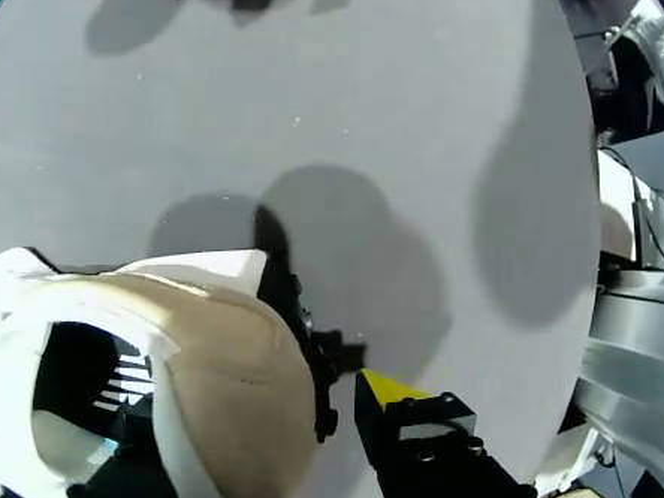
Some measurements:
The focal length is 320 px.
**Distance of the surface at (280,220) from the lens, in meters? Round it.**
Roughly 0.16 m.

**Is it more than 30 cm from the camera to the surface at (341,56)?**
No

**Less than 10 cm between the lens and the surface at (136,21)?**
No

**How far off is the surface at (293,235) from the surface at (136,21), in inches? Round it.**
roughly 7 in

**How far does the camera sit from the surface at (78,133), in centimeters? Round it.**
13 cm from the camera.

